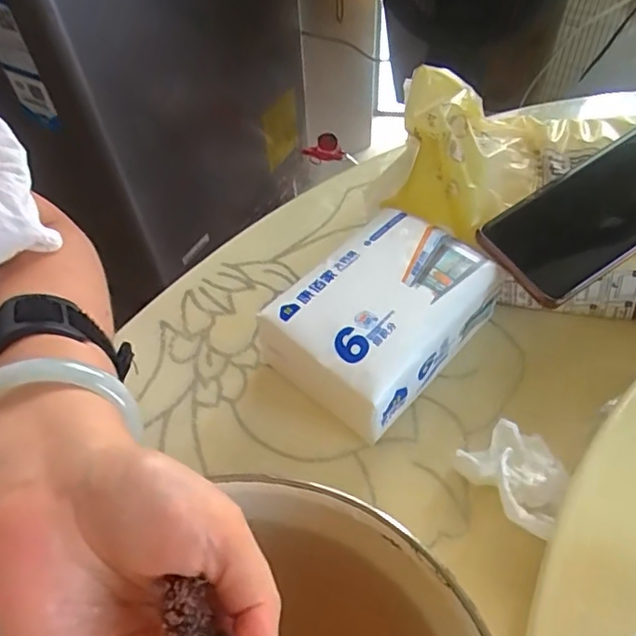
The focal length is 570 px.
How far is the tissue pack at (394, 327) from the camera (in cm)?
35.6
